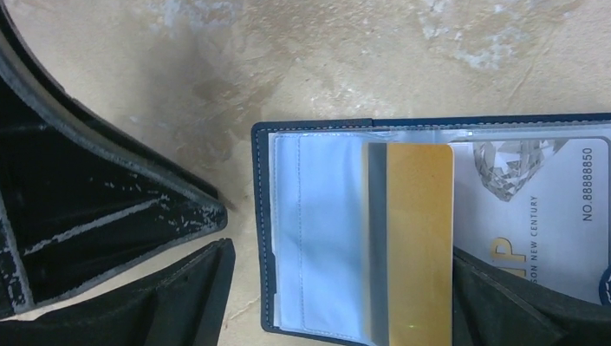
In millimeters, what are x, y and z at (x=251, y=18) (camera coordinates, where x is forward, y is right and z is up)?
(189, -27, 77)

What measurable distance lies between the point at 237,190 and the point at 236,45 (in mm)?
74

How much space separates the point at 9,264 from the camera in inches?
4.93

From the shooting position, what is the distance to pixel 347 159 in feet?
0.54

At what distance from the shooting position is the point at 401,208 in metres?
0.13

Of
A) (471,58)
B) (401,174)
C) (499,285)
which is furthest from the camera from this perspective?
(471,58)

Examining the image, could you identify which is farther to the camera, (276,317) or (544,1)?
(276,317)

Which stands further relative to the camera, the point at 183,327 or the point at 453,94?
the point at 453,94

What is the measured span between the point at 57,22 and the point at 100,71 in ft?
0.16

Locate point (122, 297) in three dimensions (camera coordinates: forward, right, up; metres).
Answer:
(0.091, -0.042, -0.029)

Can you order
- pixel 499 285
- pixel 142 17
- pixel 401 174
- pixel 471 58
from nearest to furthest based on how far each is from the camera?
pixel 499 285, pixel 401 174, pixel 471 58, pixel 142 17

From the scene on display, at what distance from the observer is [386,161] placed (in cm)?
13.2

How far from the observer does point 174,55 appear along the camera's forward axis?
21.0 centimetres

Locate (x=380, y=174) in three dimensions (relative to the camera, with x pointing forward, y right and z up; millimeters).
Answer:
(136, 28, -1)

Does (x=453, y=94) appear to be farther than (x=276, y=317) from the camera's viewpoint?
No

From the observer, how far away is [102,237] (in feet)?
0.49

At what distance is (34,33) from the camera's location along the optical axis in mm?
257

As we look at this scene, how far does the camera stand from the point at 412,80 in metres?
0.16

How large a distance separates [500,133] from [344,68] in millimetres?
73

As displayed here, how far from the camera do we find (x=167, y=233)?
16.6 cm

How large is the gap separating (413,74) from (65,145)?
134 mm

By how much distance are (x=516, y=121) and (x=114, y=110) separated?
0.22m

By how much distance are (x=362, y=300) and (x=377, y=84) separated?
94mm
